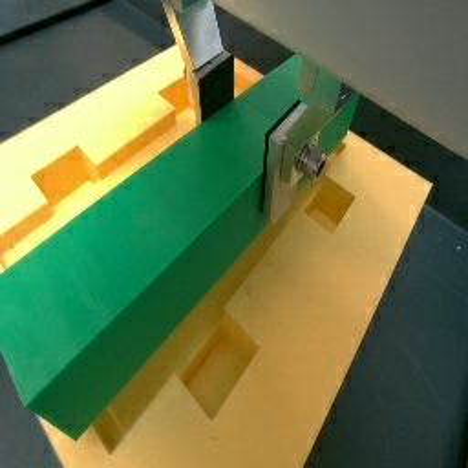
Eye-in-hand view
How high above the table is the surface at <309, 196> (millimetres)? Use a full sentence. The surface at <309, 196> is 46mm above the table.
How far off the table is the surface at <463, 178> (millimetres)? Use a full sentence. The surface at <463, 178> is 31mm above the table.
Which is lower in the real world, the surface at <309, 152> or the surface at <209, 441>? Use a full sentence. The one that's lower is the surface at <209, 441>.
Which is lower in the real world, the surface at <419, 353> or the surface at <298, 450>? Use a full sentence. Of the surface at <419, 353> and the surface at <298, 450>, the surface at <419, 353> is lower.
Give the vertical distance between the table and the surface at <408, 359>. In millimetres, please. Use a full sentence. The surface at <408, 359> is 0mm above the table.
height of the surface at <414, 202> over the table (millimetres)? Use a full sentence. Relative to the table, the height of the surface at <414, 202> is 55mm.
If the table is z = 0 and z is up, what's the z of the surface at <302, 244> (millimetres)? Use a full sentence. Measured up from the table, the surface at <302, 244> is at 54mm.
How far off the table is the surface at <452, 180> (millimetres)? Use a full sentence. The surface at <452, 180> is 26mm above the table.
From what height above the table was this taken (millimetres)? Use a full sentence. The lens's height over the table is 183mm.
